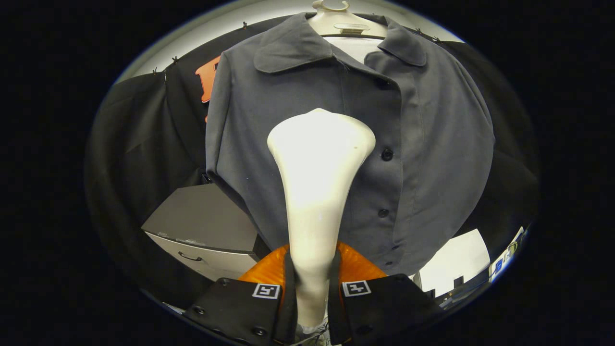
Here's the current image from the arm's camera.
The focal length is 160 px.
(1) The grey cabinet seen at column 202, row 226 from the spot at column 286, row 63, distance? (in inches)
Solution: 16.8in
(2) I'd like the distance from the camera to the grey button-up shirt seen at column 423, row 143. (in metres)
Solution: 0.161m
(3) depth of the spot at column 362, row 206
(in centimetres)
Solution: 21.4cm
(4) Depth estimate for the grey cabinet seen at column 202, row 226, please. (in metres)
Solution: 0.316m
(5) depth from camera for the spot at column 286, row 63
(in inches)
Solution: 5.3in
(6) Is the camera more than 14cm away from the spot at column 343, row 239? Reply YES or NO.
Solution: YES
